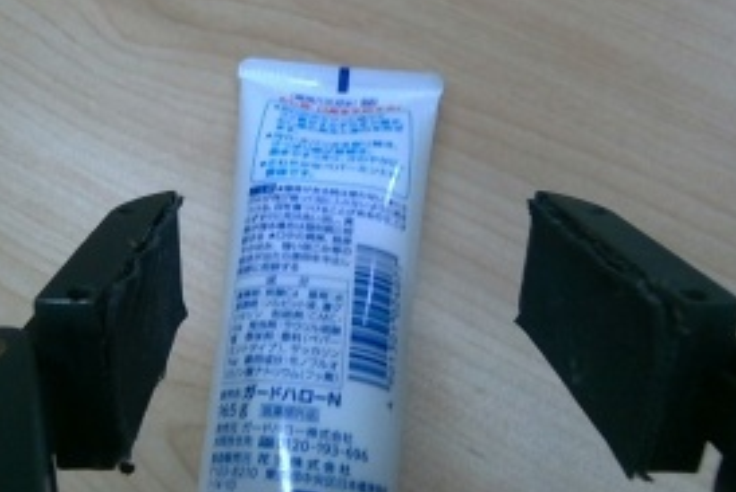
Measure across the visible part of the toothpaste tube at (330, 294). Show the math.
Physical size ≈ 4.1 cm
Edge pixels: (225, 285), (405, 302)
Size in pixels = √((405 − 225)² + (302 − 285)²) = 181 px
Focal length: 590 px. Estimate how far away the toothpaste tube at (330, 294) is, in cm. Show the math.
Distance from the camera = focal length × physical size ÷ size in pixels = 590 × 4.1 ÷ 181 = 13.4 cm
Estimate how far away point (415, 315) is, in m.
0.156
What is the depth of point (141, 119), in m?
0.183
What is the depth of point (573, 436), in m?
0.143
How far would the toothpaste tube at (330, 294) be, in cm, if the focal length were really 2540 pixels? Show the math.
Distance from the camera = focal length × physical size ÷ size in pixels = 2540 × 4.1 ÷ 181 = 57.5 cm
